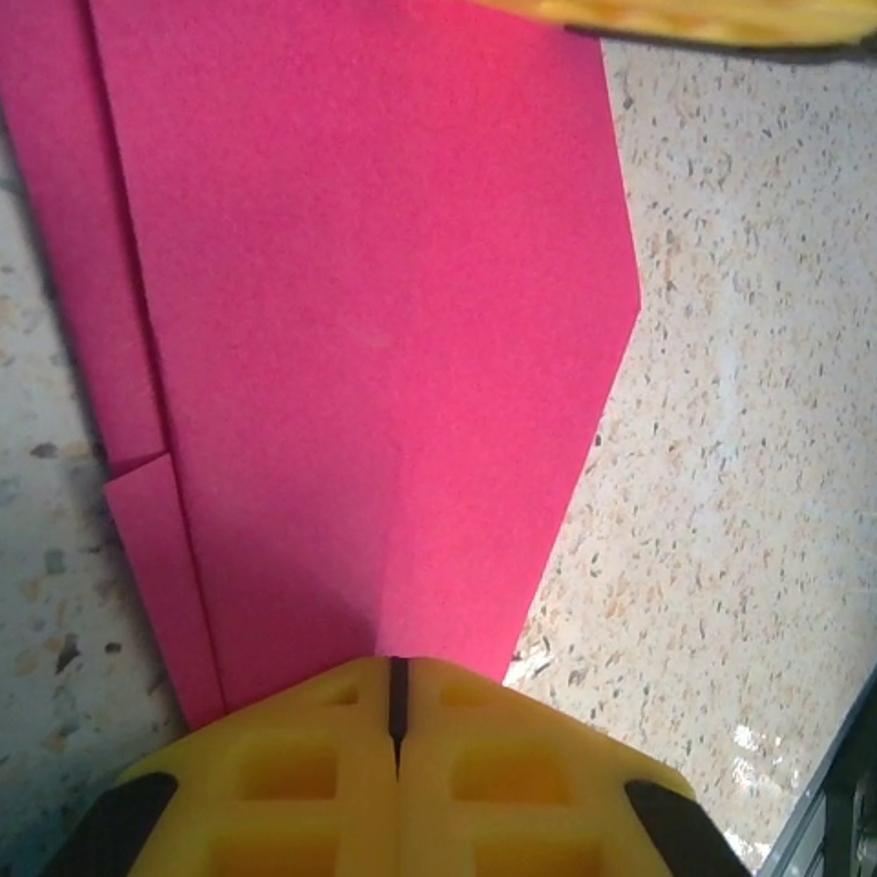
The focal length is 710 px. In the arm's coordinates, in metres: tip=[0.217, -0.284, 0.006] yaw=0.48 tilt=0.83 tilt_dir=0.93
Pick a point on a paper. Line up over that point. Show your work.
Paper: at (382, 296)
Spot straight below the gripper: (377, 687)
Offset right in the image ≈ -0.001 m
Offset up in the image ≈ 0.051 m
Image right, in the arm's axes = (cos(yaw), sin(yaw)) = (cos(0.48), sin(0.48)) = (0.887, 0.462)
Image up, in the arm's axes = (-sin(yaw), cos(yaw)) = (-0.462, 0.887)
Move = offset right * image right + offset up * image up = -0.001 * (0.887, 0.462) + 0.051 * (-0.462, 0.887) = (-0.024, 0.045) m
Target = tip + move = (0.217, -0.284) + (-0.024, 0.045) = (0.193, -0.239) m
Distance to move = sqrt((-0.024)^2 + 0.045^2) = 0.051 m
Lined up already (within 0.02 m)? 0.051 >= 0.02, so no
